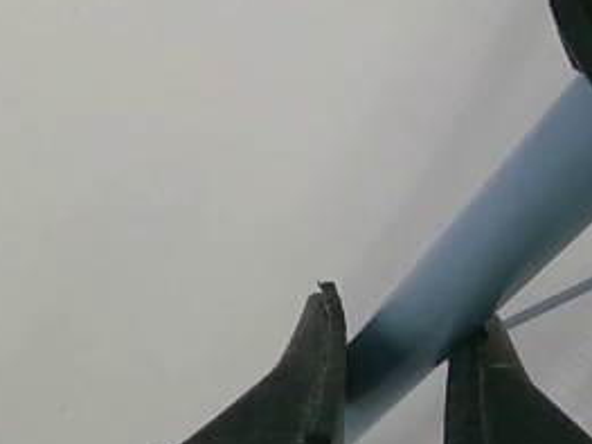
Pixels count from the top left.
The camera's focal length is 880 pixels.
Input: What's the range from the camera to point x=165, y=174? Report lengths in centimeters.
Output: 36.9
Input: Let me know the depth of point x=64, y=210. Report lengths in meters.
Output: 0.385
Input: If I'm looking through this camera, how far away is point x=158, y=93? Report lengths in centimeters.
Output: 38.0
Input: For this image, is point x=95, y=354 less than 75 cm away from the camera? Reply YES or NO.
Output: YES.
